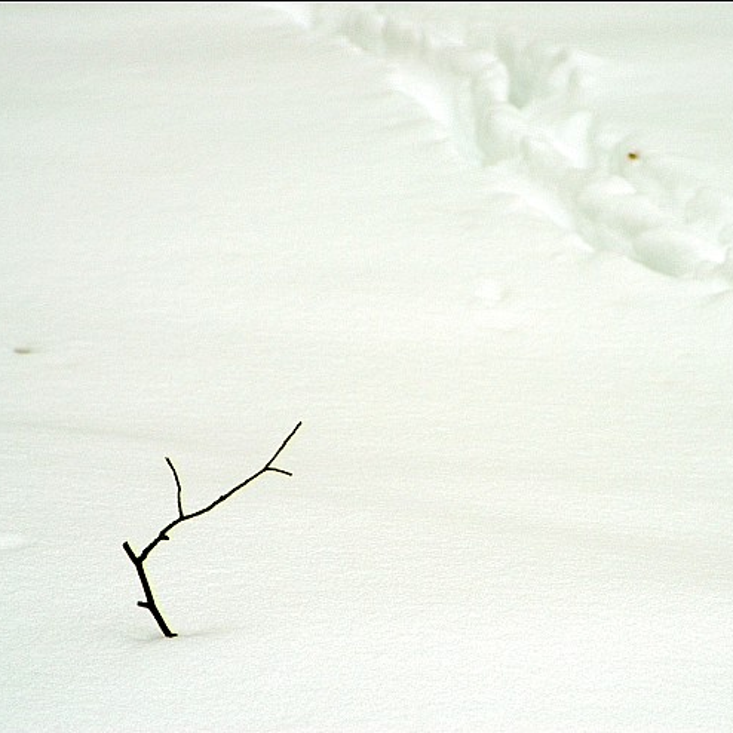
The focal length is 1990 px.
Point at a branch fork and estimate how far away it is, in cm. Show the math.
Position in the image: (184, 518)
Opposite edges: (135, 604), (297, 423)
Apparent span = √((297 − 135)² + (604 − 423)²) = 243 px
Real span ≈ 34.0 cm
Distance = focal length × real span ÷ apparent span = 1990 × 34.0 ÷ 243 = 278.4 cm
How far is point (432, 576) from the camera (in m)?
3.076
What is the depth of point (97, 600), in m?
2.929
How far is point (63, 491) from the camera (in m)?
3.320
